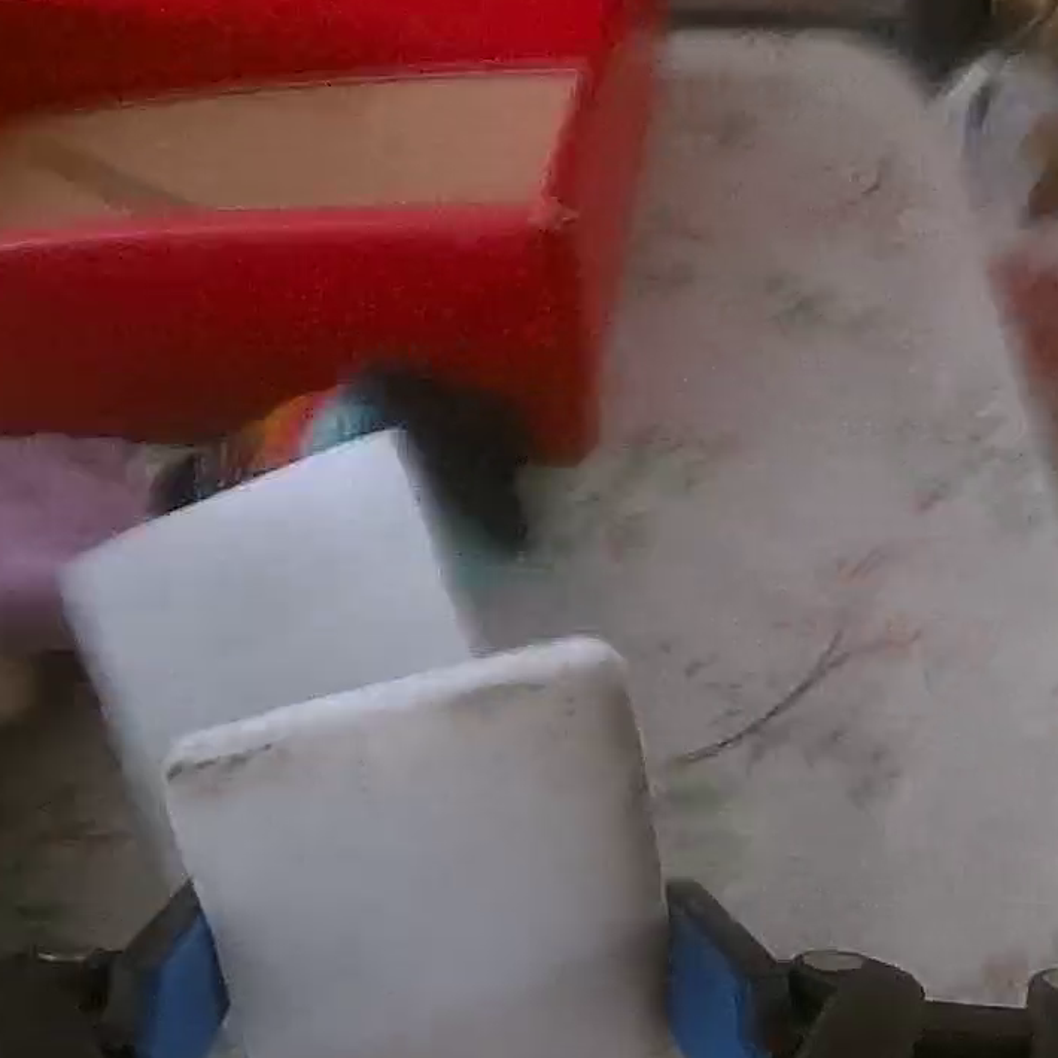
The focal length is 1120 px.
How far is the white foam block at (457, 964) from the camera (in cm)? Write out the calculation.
Physical size ≈ 4.8 cm
Opposite edges: (236, 1017), (662, 916)
Size in the image = √((662 - 236)² + (1017 - 916)²) = 438 px
Depth = focal length · physical size / size in the image = 1120 · 4.8 / 438 = 12.3 cm
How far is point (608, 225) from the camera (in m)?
0.234
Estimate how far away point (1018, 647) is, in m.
0.204
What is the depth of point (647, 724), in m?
0.210
